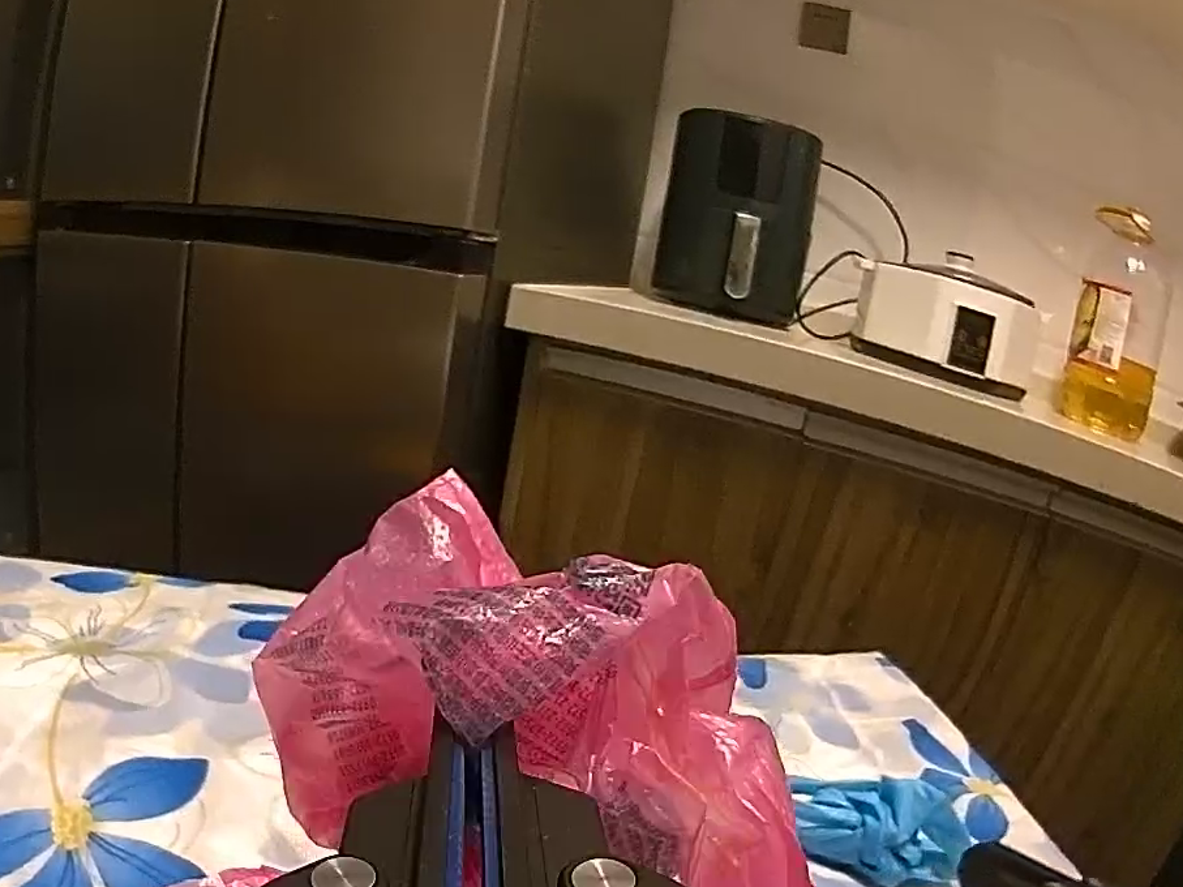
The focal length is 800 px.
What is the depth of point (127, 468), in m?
0.988
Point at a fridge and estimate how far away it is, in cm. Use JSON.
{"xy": [369, 20], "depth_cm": 68.6}
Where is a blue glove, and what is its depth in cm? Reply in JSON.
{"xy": [891, 831], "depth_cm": 25.8}
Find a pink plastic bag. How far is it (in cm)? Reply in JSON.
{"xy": [609, 661], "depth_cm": 11.7}
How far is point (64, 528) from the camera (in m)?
1.090
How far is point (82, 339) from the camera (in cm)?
96.9
